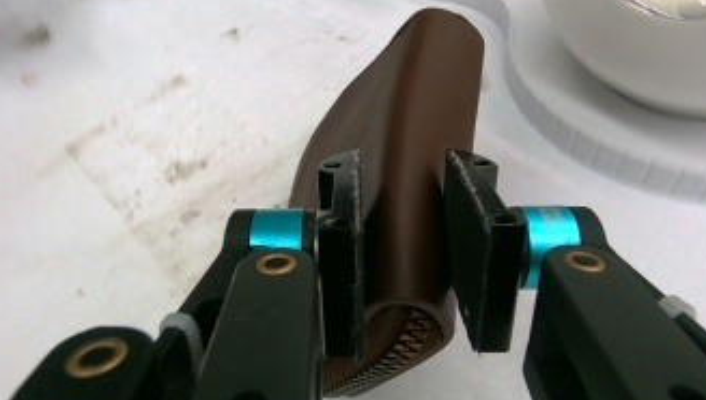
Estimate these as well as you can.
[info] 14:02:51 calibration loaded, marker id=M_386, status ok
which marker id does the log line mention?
M_386

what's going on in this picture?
a black gripper with bright blue-teal parts has its two jaws on either side of a brown zippered item on a stained white surface, with something white and rounded in the top right corner.

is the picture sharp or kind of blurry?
it's a bit soft and low-res, but the main things are clear enough to make out.

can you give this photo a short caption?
a robot gripper closing in on a brown zip-up case.

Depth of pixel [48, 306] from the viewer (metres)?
~0.195 m.

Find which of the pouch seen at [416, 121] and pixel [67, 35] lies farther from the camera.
Pixel [67, 35].

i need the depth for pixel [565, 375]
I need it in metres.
~0.071 m.

